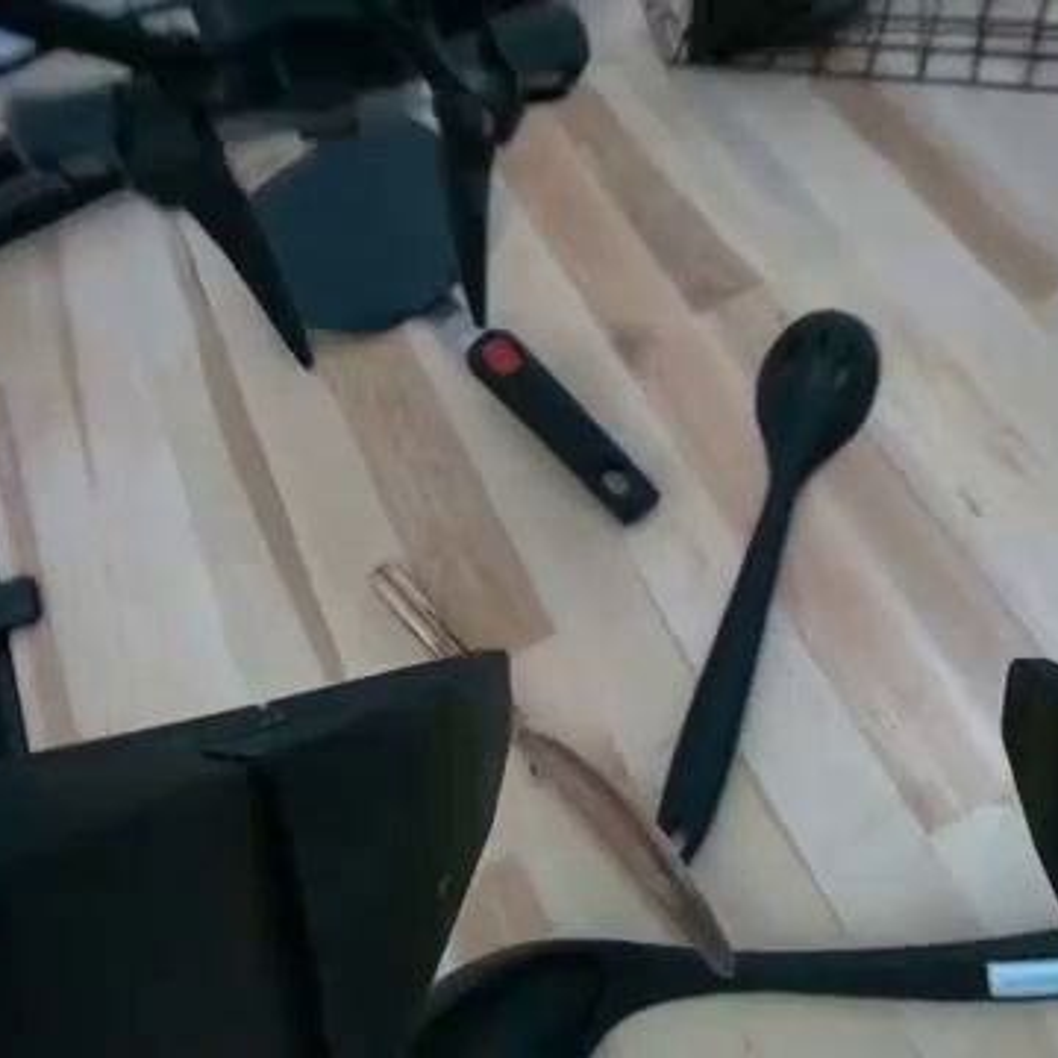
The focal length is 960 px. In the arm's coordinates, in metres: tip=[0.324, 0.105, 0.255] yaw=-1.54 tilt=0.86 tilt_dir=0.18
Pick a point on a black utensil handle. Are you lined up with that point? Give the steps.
Black utensil handle: at (504, 362)
Where the gripper would land, going straight down: (821, 930)
Error right in the picture ≈ -0.134 m
Error up in the picture ≈ 0.253 m
Picture right, in the arm's axes = (cos(yaw), sin(yaw)) = (cos(-1.54), sin(-1.54)) = (0.031, -1.000)
Picture up, in the arm's axes = (-sin(yaw), cos(yaw)) = (1.000, 0.031)
Move = error right × picture right + error up × picture up = -0.134 × (0.031, -1.000) + 0.253 × (1.000, 0.031) = (0.249, 0.142) m
Target = tip + move = (0.324, 0.105) + (0.249, 0.142) = (0.573, 0.247) m
Distance to move = √(0.249² + 0.142²) = 0.287 m
Lined up (within 0.02 m)? 0.287 ≥ 0.02, so no
